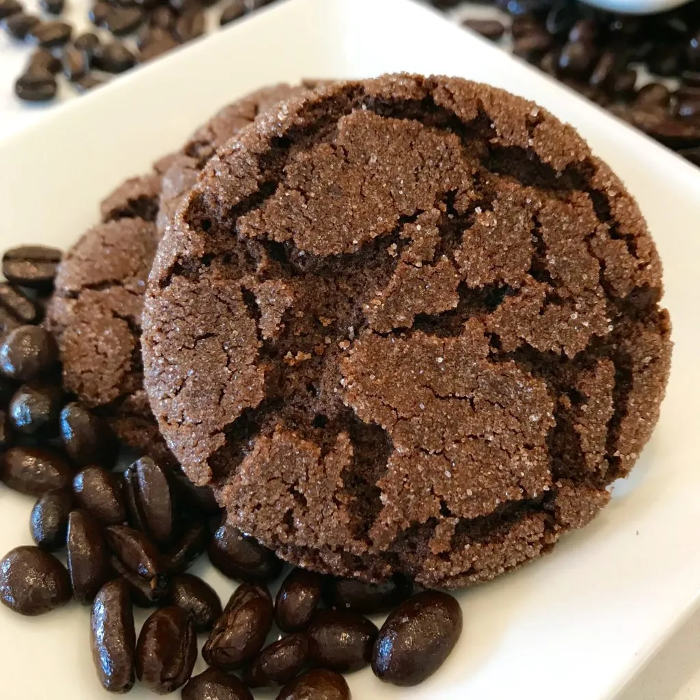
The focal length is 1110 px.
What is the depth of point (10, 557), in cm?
13.8
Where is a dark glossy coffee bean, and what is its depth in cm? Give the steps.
Position in the image: (113, 637)
Edge pixels: (111, 581), (115, 692)
Apparent size = sqrt((115 - 111)^2 + (692 - 581)^2) = 111 px
Physical size ≈ 1.3 cm
Depth = focal length * physical size / apparent size = 1110 * 1.3 / 111 = 13.0 cm
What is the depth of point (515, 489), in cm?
13.7
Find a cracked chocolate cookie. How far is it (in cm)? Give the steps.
Position in the image: (407, 331)
Edge pixels: (147, 315), (668, 344)
Apparent size = sqrt((668 - 147)^2 + (344 - 315)^2) = 522 px
Physical size ≈ 6.5 cm
Depth = focal length * physical size / apparent size = 1110 * 6.5 / 522 = 13.8 cm
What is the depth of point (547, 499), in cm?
13.9
